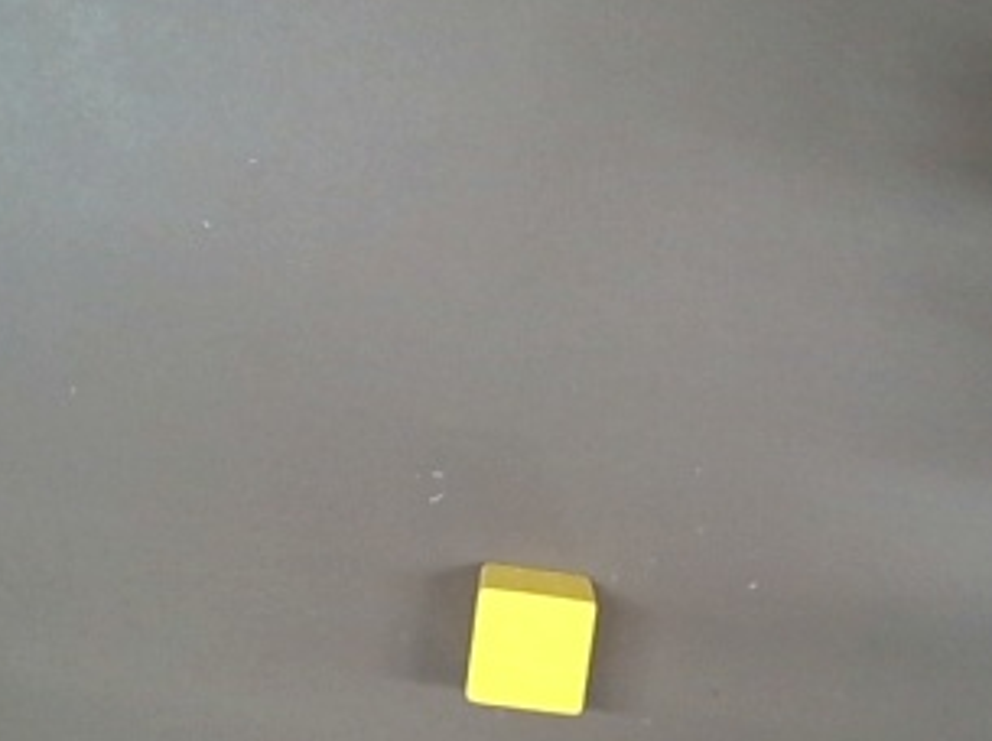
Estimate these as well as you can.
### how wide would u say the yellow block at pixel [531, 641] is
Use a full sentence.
The real width of the yellow block at pixel [531, 641] is roughly 5 centimetres.

